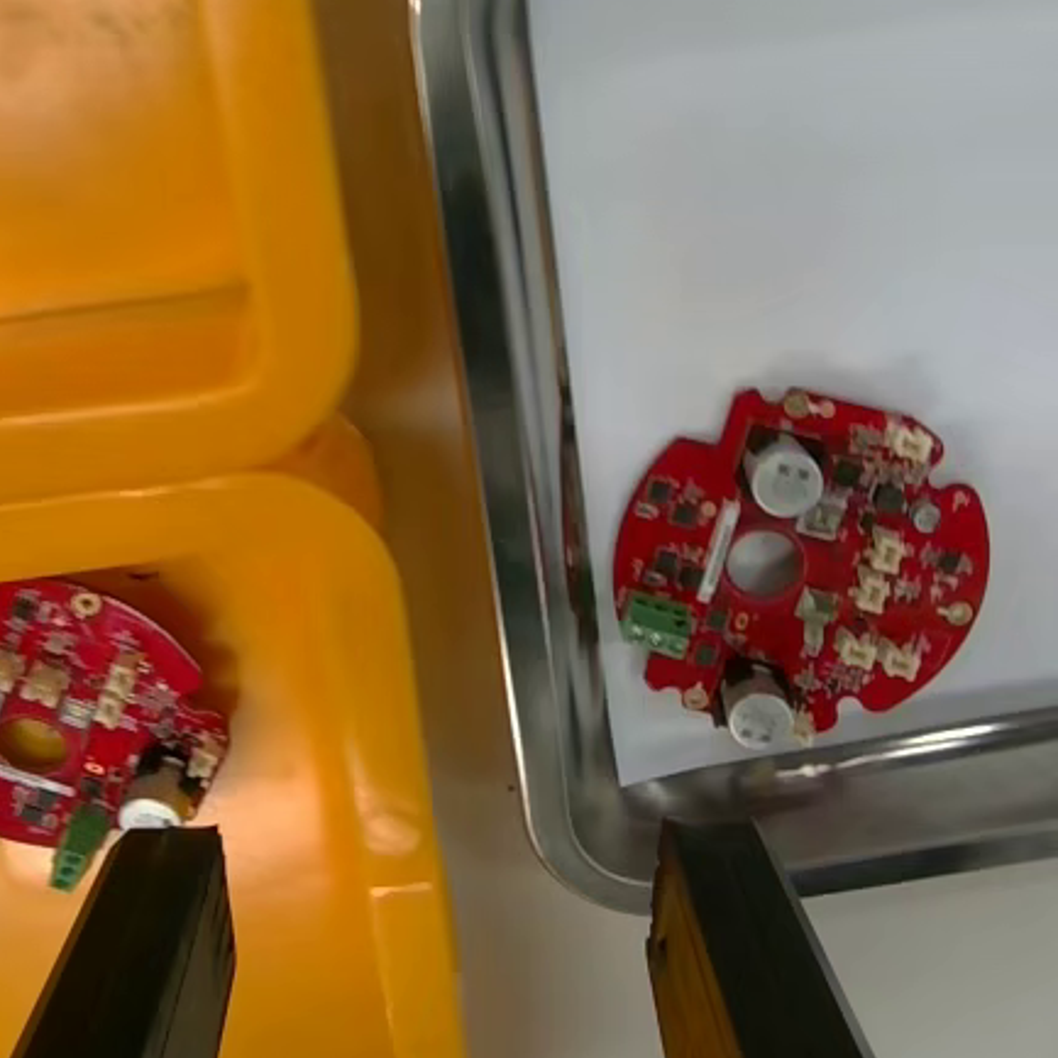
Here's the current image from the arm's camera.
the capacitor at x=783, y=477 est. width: 0.6 inches.
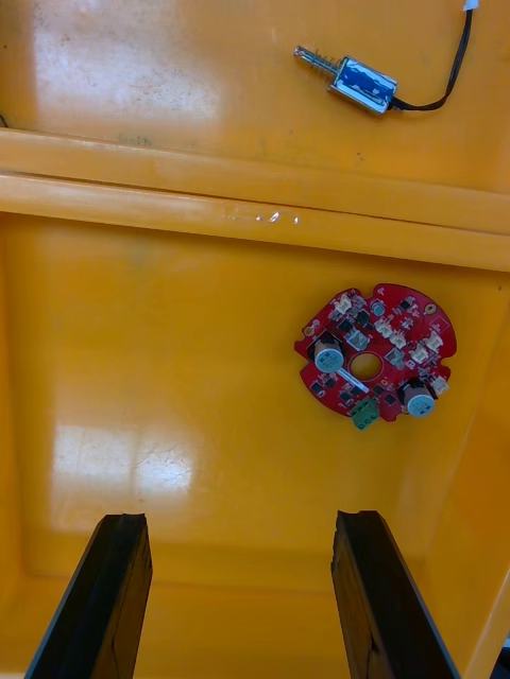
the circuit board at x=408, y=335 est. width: 3.6 inches.
